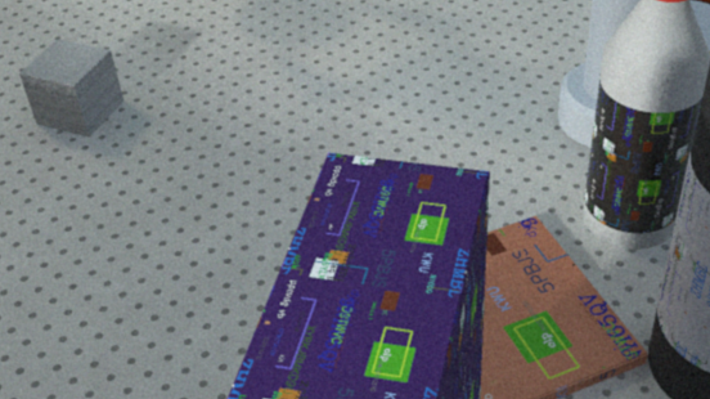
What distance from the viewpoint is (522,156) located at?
0.749m

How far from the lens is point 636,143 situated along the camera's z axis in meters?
0.613

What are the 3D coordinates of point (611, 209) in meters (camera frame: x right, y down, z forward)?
(0.168, 0.006, 0.656)

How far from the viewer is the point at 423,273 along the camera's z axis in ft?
1.122

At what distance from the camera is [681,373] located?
56.3 centimetres

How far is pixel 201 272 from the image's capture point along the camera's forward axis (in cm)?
68.0

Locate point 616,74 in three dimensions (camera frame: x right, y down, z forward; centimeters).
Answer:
(15.5, -7.4, 59.4)

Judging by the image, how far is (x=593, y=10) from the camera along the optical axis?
704 millimetres

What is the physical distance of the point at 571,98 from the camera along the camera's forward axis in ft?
2.433

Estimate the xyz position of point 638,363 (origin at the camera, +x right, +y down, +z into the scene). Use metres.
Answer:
(0.169, 0.098, 0.598)

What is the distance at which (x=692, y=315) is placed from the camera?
20.94 inches

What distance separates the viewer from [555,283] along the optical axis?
64.1 cm
